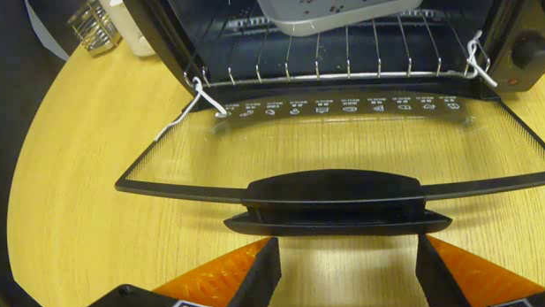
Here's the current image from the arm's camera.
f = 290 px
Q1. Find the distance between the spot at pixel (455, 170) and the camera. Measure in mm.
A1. 187 mm

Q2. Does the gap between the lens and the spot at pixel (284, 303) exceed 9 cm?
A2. Yes

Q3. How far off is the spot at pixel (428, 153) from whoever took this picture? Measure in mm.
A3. 202 mm

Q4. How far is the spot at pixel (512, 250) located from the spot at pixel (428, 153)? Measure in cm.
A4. 11.5 cm

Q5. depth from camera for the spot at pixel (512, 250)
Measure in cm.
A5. 13.7 cm

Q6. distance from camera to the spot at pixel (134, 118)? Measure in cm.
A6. 33.5 cm

